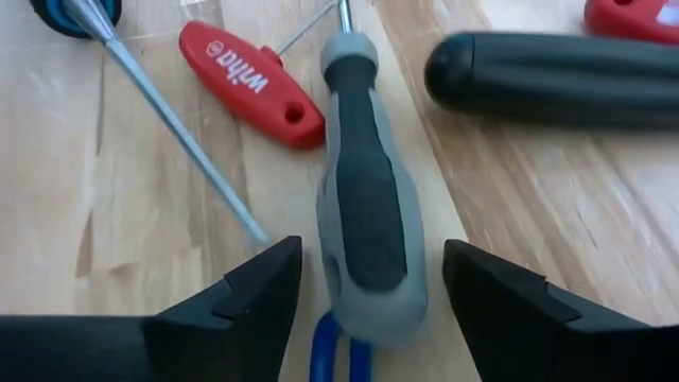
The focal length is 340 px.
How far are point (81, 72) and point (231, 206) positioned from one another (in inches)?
3.97

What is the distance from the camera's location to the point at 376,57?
0.125 metres

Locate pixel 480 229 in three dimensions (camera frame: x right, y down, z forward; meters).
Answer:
(0.046, 0.012, 0.114)

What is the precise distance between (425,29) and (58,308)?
175mm

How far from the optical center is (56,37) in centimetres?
16.1

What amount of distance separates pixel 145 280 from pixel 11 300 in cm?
4.7

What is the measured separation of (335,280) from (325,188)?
2.7 cm

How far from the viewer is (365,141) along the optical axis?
0.330ft

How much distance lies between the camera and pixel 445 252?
4.08 inches

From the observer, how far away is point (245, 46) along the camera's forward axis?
0.133 m

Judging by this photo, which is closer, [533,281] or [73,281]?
[533,281]

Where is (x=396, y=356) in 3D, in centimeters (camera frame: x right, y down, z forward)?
(1.6, 4.8, 10.2)

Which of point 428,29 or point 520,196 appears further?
point 428,29

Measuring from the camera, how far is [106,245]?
4.78 inches

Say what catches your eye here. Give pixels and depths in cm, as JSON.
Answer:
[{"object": "grey-handled screwdriver", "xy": [365, 229], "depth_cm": 8.8}]

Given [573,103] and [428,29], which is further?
[428,29]

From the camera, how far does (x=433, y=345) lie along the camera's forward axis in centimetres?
10.3

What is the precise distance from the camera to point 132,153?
5.30 inches
